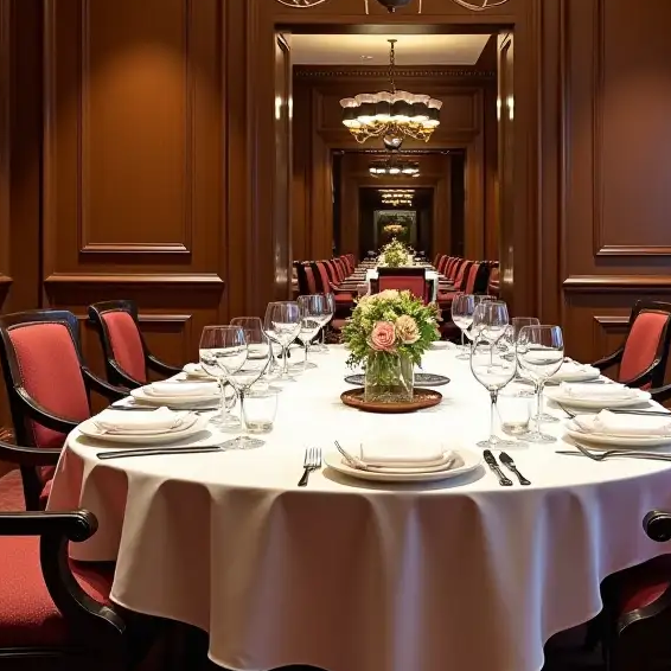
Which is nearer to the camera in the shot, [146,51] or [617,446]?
[617,446]

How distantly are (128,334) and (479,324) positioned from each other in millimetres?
1702

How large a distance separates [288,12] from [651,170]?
2143 millimetres

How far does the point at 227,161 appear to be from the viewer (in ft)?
16.6

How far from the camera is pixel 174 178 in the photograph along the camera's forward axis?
5.09 meters

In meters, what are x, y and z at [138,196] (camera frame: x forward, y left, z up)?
(5.12, 1.08, 0.77)

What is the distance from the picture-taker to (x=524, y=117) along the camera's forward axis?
4.91m

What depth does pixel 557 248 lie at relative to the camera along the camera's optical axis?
16.3 feet

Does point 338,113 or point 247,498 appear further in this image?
point 338,113

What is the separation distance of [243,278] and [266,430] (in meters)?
3.09

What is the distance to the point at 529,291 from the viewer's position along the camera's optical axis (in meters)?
5.02

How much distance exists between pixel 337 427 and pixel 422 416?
0.23m

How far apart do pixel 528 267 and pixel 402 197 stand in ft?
53.8

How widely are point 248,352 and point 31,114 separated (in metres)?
3.55

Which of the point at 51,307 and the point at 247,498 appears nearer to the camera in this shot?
the point at 247,498

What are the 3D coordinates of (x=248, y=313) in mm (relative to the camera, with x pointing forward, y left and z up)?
(5062, 466, 123)

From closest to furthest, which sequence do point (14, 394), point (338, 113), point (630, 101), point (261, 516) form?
point (261, 516) < point (14, 394) < point (630, 101) < point (338, 113)

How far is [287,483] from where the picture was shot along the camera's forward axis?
170cm

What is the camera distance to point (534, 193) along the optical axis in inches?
195

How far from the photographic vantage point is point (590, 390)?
7.88ft

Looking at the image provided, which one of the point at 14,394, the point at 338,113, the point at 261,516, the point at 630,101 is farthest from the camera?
the point at 338,113

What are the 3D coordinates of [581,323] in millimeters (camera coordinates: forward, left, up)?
(4981, -1329, 68)

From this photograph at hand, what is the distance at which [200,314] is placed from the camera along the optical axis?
514cm
